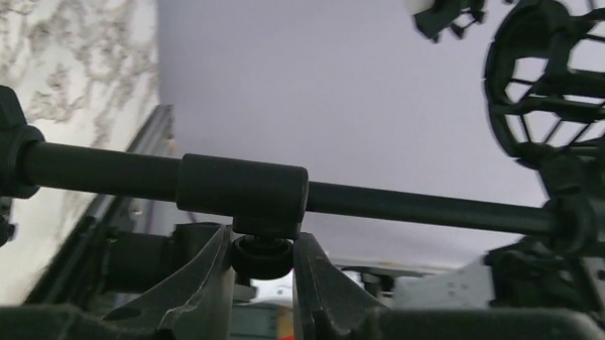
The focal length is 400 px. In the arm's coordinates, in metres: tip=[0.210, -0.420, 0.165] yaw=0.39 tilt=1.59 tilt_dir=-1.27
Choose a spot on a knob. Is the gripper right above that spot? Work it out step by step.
Knob: pixel (263, 255)
Where the gripper would land: left of the image
Gap right in the image ≈ 0.013 m
Gap up in the image ≈ 0.013 m
Image right, in the arm's axes = (cos(yaw), sin(yaw)) = (cos(0.39), sin(0.39)) = (0.925, 0.380)
Image up, in the arm's axes = (-sin(yaw), cos(yaw)) = (-0.380, 0.925)
Move = gap right × image right + gap up × image up = 0.013 × (0.925, 0.380) + 0.013 × (-0.380, 0.925) = (0.007, 0.017) m
Target = tip + move = (0.210, -0.420) + (0.007, 0.017) = (0.217, -0.403) m
Length of the move = √(0.007² + 0.017²) = 0.018 m
Lined up (within 0.02 m)? 0.018 < 0.02, so yes
